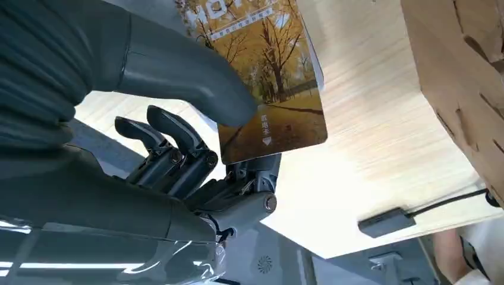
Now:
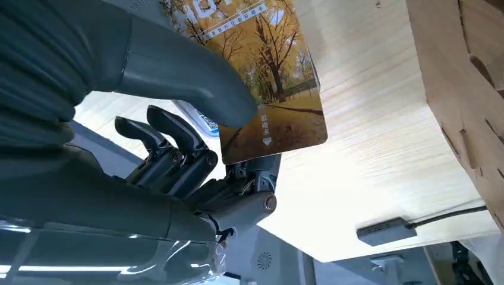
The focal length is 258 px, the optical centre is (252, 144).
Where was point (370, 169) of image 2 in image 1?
[369, 159]
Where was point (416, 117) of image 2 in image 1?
[411, 106]
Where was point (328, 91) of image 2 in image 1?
[329, 83]
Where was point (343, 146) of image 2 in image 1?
[343, 138]
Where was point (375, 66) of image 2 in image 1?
[372, 57]
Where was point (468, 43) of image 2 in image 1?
[461, 22]
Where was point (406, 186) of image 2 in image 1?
[404, 175]
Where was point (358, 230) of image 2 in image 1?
[359, 223]
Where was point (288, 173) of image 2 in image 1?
[291, 167]
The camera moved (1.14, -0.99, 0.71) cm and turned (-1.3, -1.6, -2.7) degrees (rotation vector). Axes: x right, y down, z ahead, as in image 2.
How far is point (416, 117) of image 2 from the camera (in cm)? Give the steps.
Match in image 1: (411, 106)
Lens distortion: small
Without the rotation = (411, 106) rotated by (1.3, 1.6, 2.7) degrees = (423, 107)
Parallax in y = 107 - 117 = -10 px
Pixels from centre = 107 - 144 = -37 px
Depth = (focal length * move down - pixels from centre * move ahead) / parallax = (258 * (-0.99) - (-37) * 0.71) / (-10) = (-255.42 - (-26.27)) / (-10) = -229.15 / (-10) = 22.9 cm
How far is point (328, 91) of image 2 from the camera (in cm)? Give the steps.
Match in image 1: (329, 83)
Lens distortion: small
Without the rotation = (329, 83) rotated by (1.3, 1.6, 2.7) degrees = (340, 80)
Parallax in x = 340 - 328 = 12 px
Pixels from centre = 340 - 252 = 88 px
Depth = (focal length * move right - pixels from centre * move ahead) / parallax = (258 * 1.14 - 88 * 0.71) / 12 = (294.12 - 62.48) / 12 = 231.64 / 12 = 19.3 cm
